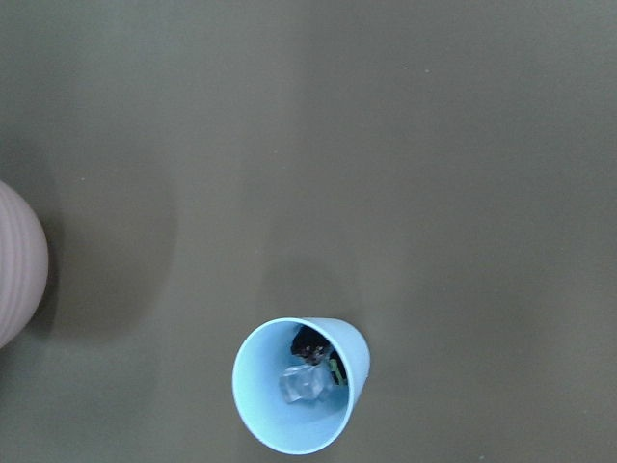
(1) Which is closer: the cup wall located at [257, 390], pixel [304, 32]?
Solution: cup wall located at [257, 390]
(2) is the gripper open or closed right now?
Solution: can't tell, since no gripper fingers are clearly visible in the photo.
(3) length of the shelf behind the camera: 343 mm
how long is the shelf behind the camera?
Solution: it's 343 mm long.
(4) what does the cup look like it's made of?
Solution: it looks like it's made of plastic.
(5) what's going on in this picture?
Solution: a light blue cup with a few small clear and dark items inside sits on a plain grey surface, with part of a pale rounded object at the left edge.
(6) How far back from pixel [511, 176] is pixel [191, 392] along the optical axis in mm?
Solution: 79
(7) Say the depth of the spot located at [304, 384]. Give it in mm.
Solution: 300
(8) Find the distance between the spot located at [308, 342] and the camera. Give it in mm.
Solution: 306
